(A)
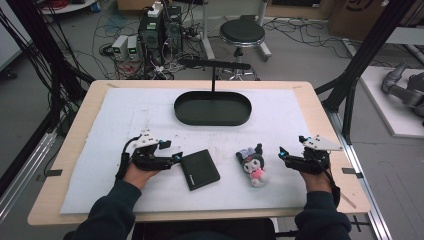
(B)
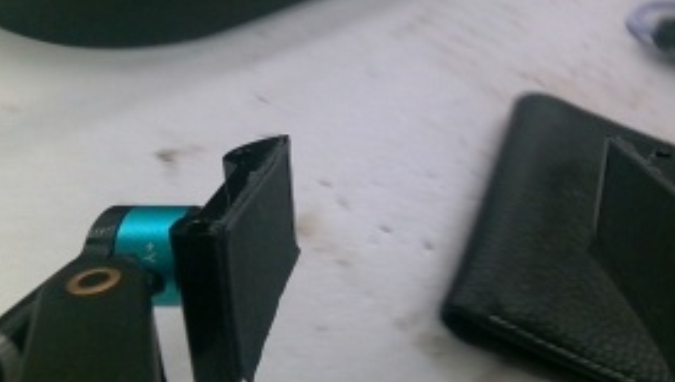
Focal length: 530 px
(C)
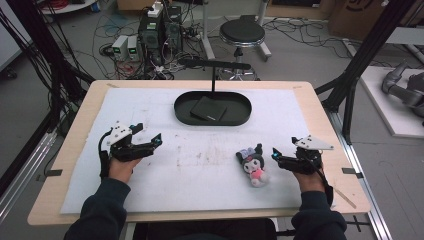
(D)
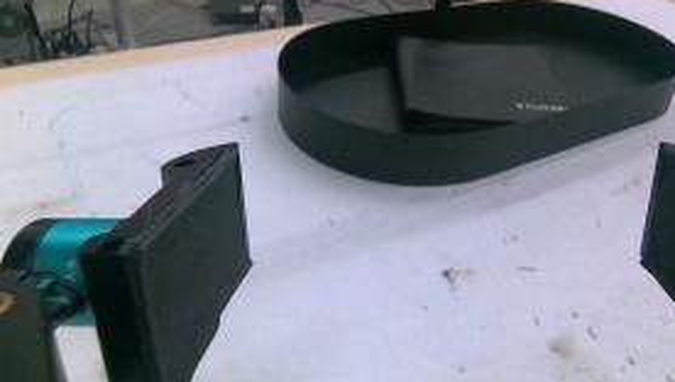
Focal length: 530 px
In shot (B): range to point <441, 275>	15.5cm.
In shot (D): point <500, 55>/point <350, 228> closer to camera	Point <350, 228>.
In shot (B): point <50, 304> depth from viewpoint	6.6cm.
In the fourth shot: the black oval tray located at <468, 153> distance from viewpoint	25.8cm.
